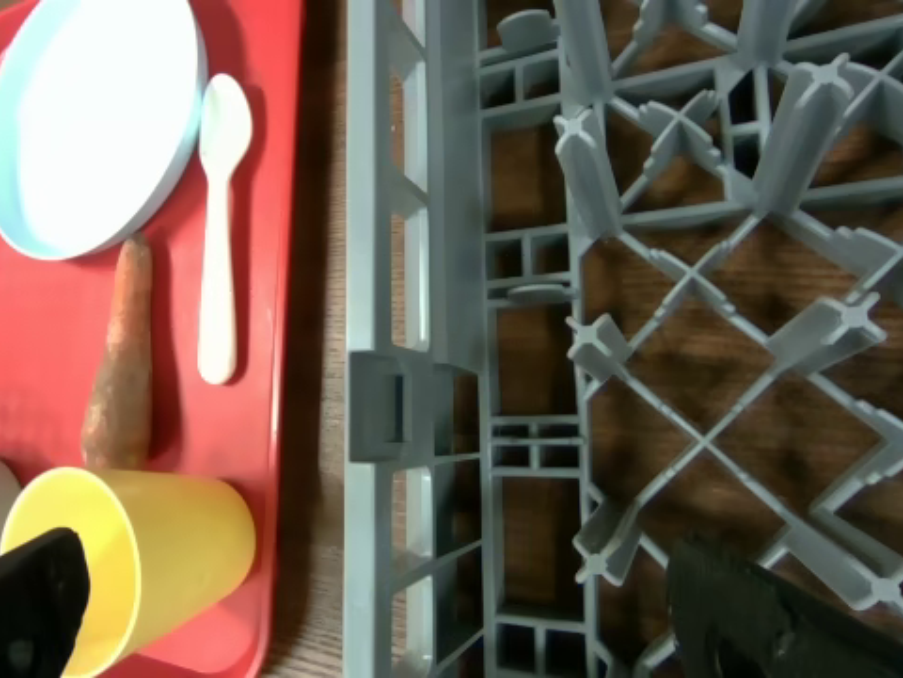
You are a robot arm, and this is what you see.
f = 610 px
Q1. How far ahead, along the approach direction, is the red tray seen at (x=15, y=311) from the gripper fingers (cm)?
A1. Along where the gripper points, the separation between its tips and the red tray seen at (x=15, y=311) is 28.7 cm.

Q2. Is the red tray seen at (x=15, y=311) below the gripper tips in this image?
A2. No.

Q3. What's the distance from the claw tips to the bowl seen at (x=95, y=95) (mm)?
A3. Measured at the fingertips, my distance to the bowl seen at (x=95, y=95) is 379 mm.

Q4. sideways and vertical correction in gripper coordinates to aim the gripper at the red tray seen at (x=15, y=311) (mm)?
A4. Aligning the claw with the red tray seen at (x=15, y=311) in the gripper's own frame takes 233 mm to the left and 75 mm down.

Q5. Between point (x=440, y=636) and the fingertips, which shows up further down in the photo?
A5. In the photo, point (x=440, y=636) appears further down.

